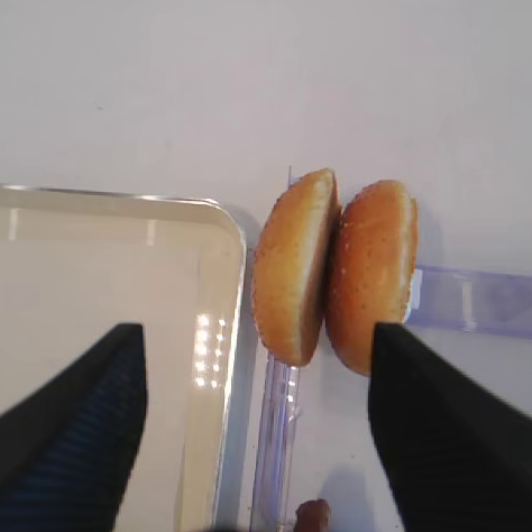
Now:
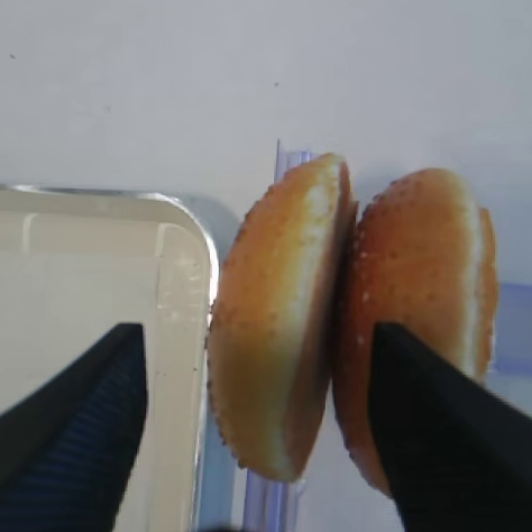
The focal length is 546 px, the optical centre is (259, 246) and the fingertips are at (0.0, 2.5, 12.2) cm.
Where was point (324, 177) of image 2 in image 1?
[324, 178]
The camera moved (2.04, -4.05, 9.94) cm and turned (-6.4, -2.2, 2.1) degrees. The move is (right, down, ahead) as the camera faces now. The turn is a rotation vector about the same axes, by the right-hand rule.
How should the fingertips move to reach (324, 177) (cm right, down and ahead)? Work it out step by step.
Same point in image 1: (324, 178)
Lens distortion: small
Corrected for the turn = (324, 178) rotated by (6.4, 2.2, -2.1) degrees = (343, 112)
Parallax in y = 112 - 177 = -65 px
Pixels from centre = 112 - 246 = -134 px
Depth = (focal length × move down - pixels from centre × move ahead) / parallax = (546 × (-4.05) - (-134) × 9.94) / (-65) = (-2211.3 - (-1331.96)) / (-65) = -879.34 / (-65) = 13.5 cm
Right of the camera = (x - centre x) × depth / focal length = (324 - 259) × 13.5 / 546 = 1.6 cm
Down from the camera = (y - centre y) × depth / focal length = (177 - 246) × 13.5 / 546 = -1.7 cm
From the fingertips = (right, down, depth) - fingertips = (1.6, -1.7, 13.5) - (0.0, 2.5, 12.2) = (1.6, -4.2, 1.3) cm
Between the fingers? no
